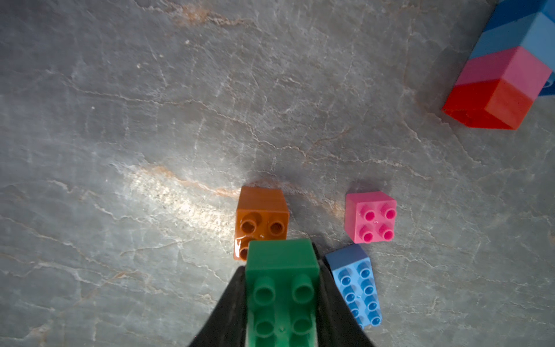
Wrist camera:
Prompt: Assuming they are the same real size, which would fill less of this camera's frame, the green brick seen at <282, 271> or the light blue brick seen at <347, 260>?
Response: the light blue brick

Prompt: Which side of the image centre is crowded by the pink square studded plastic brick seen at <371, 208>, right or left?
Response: right

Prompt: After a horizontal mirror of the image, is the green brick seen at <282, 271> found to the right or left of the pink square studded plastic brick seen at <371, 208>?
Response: right

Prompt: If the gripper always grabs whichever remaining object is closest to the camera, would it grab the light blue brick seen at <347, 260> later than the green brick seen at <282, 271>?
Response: yes

